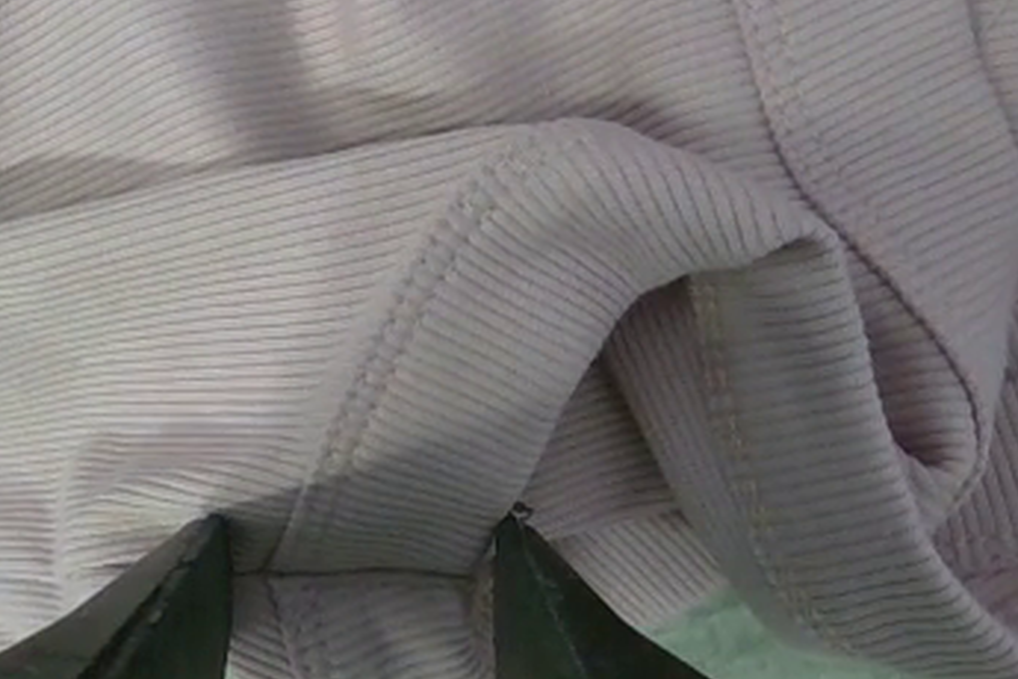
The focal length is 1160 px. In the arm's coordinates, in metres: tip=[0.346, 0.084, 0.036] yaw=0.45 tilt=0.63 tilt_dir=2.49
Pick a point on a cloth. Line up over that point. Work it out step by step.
Cloth: pixel (10, 140)
Spot straight below the gripper: (357, 550)
Offset right in the picture ≈ -0.054 m
Offset up in the picture ≈ 0.049 m
Picture right, in the arm's axes = (cos(yaw), sin(yaw)) = (cos(0.45), sin(0.45)) = (0.900, 0.435)
Picture up, in the arm's axes = (-sin(yaw), cos(yaw)) = (-0.435, 0.900)
Move = offset right * picture right + offset up * picture up = -0.054 * (0.900, 0.435) + 0.049 * (-0.435, 0.900) = (-0.070, 0.021) m
Goal = tip + move = (0.346, 0.084) + (-0.070, 0.021) = (0.276, 0.105) m
Length of the move = sqrt((-0.070)^2 + 0.021^2) = 0.073 m
Lined up already (within 0.02 m)? 0.073 >= 0.02, so no
